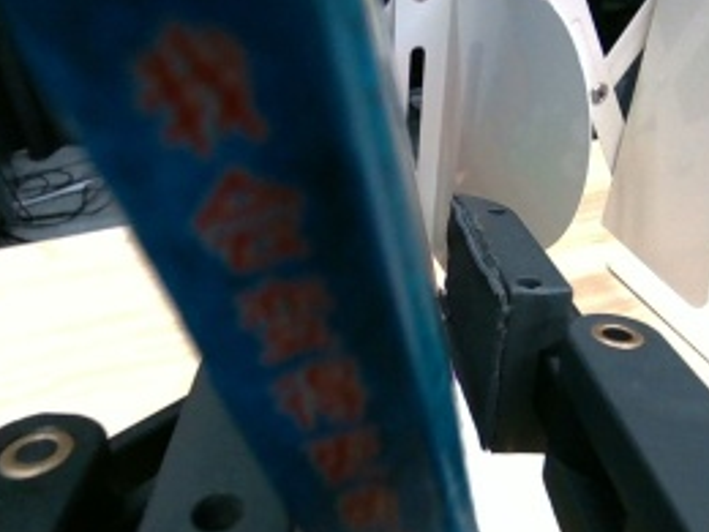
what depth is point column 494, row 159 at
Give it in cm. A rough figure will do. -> 23 centimeters
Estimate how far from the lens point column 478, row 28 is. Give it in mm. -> 220 millimeters
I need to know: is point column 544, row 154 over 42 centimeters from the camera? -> nope
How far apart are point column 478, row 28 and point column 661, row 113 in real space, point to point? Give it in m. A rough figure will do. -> 0.10 meters
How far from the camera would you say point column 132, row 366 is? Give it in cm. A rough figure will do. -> 27 centimeters
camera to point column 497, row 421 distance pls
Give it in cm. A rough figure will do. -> 9 centimeters
